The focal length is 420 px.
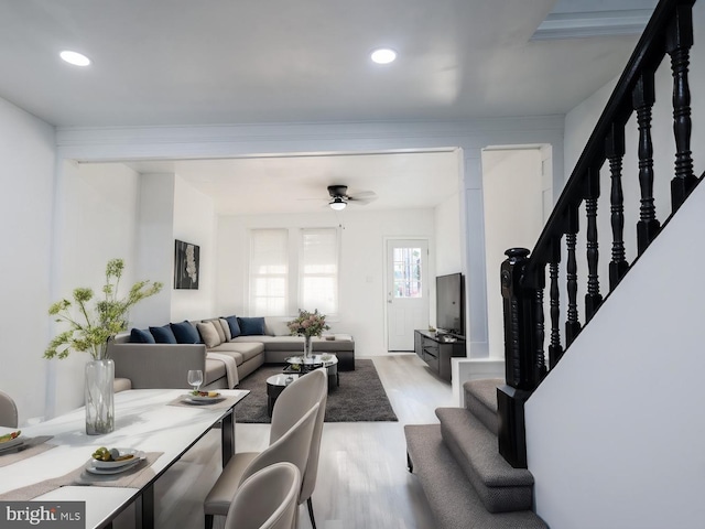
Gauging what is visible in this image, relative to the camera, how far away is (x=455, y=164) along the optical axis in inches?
202

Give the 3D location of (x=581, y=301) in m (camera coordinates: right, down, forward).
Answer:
(1.87, 0.30, 3.41)

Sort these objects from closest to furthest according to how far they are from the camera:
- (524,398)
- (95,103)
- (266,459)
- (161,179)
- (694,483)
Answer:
(694,483) → (266,459) → (524,398) → (95,103) → (161,179)

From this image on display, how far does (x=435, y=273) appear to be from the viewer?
7.83 m

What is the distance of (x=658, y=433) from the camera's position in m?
1.15

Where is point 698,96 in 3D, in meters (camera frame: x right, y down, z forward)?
(1.90, -0.92, 2.28)

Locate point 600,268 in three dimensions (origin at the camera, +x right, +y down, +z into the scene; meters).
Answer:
(1.86, 0.03, 3.12)

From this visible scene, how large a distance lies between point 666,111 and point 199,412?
314 cm

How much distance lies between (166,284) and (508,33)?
184 inches

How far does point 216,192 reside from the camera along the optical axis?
20.7 ft

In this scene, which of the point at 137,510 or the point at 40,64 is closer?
the point at 137,510

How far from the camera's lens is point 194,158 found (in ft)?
12.5

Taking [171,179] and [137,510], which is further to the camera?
[171,179]

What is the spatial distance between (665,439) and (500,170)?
4.19 metres

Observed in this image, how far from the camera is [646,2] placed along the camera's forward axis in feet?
7.98

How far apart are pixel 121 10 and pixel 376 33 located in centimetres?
137

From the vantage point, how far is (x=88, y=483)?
4.29ft

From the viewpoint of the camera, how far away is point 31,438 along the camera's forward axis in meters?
1.71

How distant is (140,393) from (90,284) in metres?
2.50

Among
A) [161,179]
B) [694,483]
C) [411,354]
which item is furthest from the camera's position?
[411,354]

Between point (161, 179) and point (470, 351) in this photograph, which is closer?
point (470, 351)

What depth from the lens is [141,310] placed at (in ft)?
17.4

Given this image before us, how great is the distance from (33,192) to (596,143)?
407 centimetres
